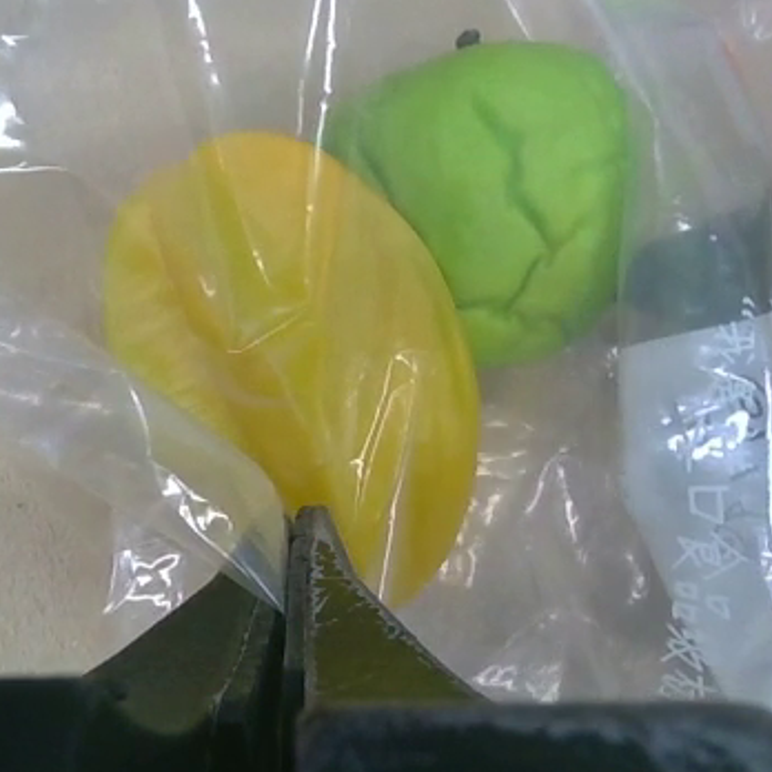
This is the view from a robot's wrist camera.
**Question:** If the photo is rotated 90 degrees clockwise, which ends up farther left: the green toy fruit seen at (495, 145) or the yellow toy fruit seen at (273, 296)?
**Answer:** the yellow toy fruit

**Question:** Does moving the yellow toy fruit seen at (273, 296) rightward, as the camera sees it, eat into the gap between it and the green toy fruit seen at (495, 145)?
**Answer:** yes

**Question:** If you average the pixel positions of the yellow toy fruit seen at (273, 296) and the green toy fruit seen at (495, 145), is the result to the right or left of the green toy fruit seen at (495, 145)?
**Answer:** left

